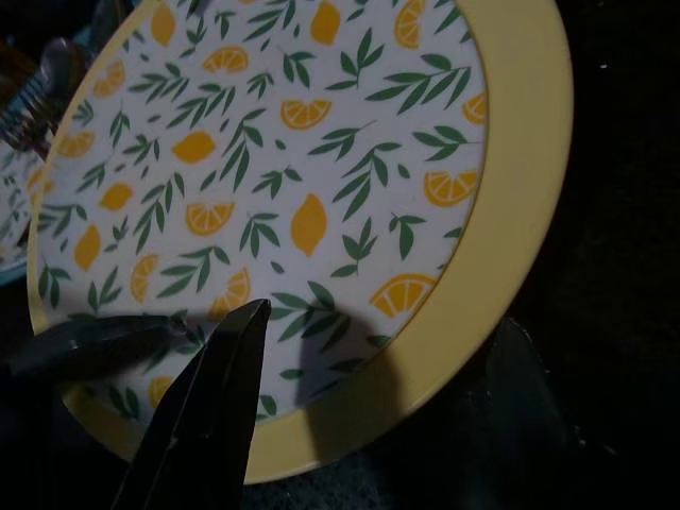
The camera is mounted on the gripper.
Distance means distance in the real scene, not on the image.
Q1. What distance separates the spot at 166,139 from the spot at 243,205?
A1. Roughly 6.4 centimetres

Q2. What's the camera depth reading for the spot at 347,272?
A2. Roughly 12.6 centimetres

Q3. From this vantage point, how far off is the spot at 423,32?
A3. Roughly 14.1 centimetres

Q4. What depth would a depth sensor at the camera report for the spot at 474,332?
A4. Roughly 9.8 centimetres

